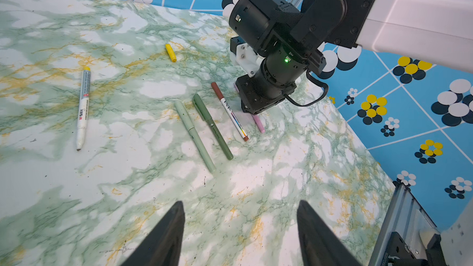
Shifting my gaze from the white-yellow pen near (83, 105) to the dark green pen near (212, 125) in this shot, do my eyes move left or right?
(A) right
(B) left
A

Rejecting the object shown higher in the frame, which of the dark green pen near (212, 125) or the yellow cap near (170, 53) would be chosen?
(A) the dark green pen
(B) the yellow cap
A

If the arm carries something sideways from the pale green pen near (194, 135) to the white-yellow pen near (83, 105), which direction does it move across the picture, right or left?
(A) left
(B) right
A

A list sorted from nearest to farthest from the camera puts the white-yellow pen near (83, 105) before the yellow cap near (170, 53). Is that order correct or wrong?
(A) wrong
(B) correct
B

